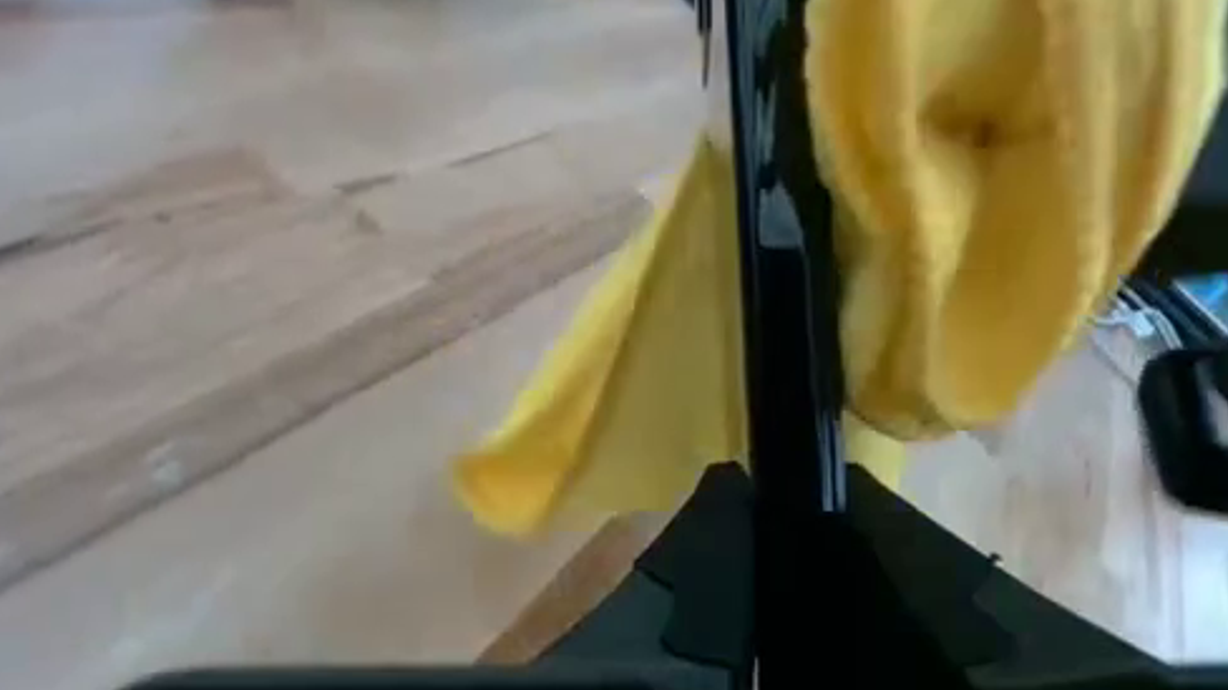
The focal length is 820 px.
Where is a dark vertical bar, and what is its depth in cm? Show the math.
Location: (791, 603)
Edges: (745, 355), (838, 350)
Apparent size = √((838 − 745)² + (355 − 350)²) = 93 px
Physical size ≈ 1.0 cm
Depth = focal length × physical size / apparent size = 820 × 1.0 / 93 = 8.8 cm
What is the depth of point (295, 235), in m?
0.250
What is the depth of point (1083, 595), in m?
0.389
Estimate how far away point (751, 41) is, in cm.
8.7
